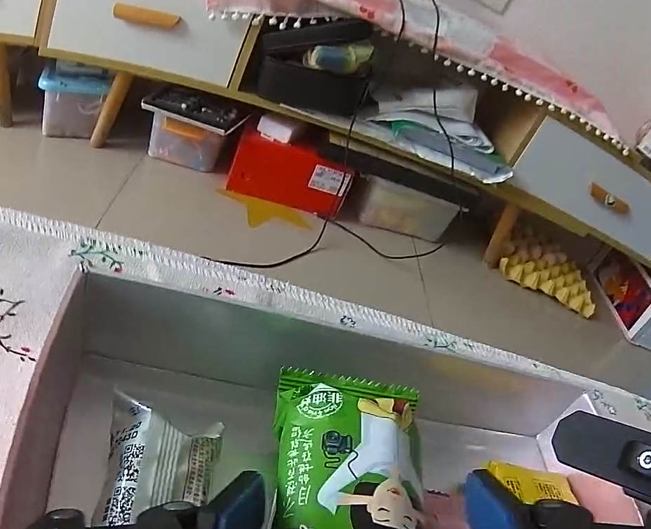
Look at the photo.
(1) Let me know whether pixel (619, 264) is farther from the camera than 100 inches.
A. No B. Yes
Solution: A.
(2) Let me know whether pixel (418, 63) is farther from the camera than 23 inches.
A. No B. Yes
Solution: B.
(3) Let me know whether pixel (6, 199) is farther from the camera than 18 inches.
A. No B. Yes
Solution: B.
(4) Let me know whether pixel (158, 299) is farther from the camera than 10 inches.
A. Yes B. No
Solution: B.
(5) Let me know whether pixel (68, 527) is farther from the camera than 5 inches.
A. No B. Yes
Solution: A.
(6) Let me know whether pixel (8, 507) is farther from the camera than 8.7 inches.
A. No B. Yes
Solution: A.
